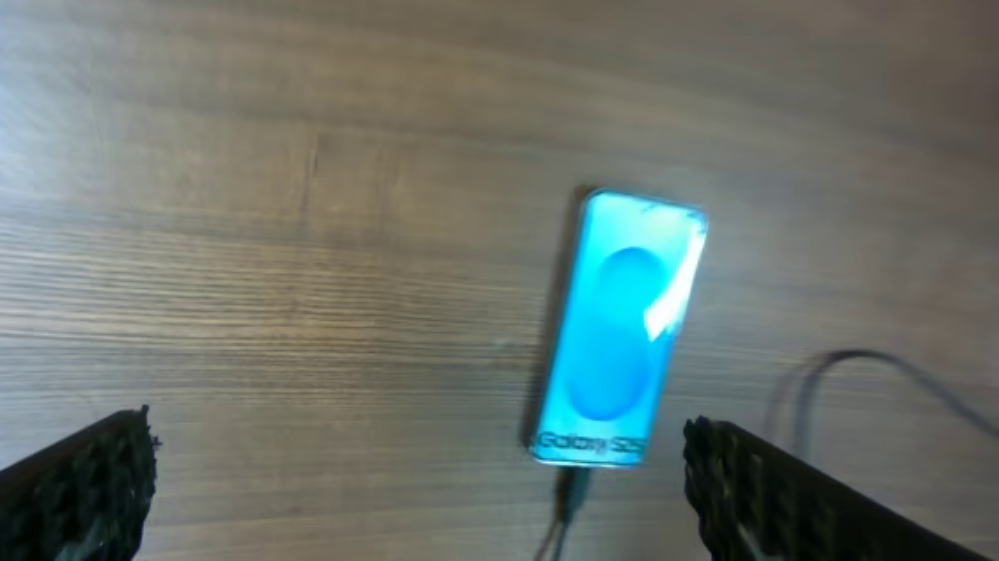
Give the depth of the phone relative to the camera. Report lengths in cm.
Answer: 29.4 cm
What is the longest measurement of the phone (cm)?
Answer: 14.2 cm
